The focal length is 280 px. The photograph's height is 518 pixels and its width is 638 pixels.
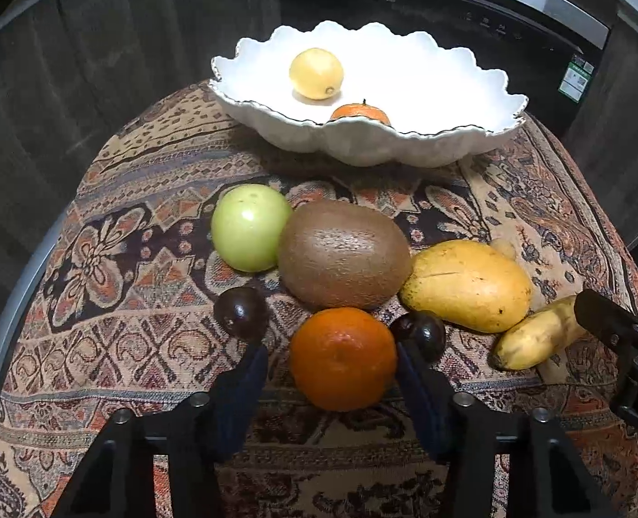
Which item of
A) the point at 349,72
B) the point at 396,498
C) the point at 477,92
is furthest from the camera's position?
the point at 349,72

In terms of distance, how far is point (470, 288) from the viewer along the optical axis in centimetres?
11.9

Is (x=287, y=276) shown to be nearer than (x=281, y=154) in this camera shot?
Yes

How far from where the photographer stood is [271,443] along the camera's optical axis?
10.8cm

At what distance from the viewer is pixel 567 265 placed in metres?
0.152

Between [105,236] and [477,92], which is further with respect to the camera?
[477,92]

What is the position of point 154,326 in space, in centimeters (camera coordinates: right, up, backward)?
(-9.7, -3.8, -14.0)

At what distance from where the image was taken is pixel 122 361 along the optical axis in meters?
0.127

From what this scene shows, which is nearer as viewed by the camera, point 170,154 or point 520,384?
point 520,384

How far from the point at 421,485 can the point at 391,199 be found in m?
0.177

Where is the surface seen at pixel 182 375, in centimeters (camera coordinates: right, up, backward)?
(-7.3, -6.0, -12.5)

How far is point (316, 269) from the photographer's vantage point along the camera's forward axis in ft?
0.372

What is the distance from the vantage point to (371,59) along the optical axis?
0.276 meters

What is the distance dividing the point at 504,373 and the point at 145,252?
238mm

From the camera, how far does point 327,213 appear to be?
0.119 m

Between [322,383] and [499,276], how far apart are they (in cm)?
9.8

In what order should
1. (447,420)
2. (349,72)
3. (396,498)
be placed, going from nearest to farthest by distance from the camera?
(447,420), (396,498), (349,72)

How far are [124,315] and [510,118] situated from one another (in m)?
0.310

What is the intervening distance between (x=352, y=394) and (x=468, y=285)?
0.244ft

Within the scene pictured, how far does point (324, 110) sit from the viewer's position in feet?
0.797

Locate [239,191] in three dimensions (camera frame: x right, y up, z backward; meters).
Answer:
(-0.042, 0.036, -0.140)

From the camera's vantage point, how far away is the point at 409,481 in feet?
0.309

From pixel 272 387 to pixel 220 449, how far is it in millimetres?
69
